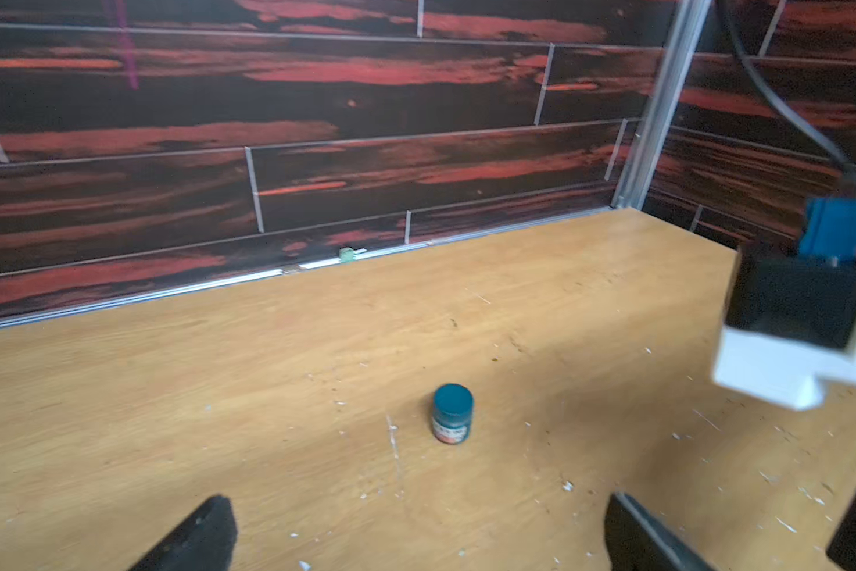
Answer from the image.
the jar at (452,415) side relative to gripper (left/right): right
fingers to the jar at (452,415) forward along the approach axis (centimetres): 16.4
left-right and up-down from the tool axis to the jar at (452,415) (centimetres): 3.2 right, 12.6 down
